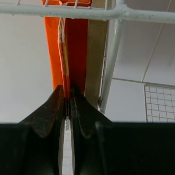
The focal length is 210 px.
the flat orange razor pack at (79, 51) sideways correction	0.9 centimetres to the right
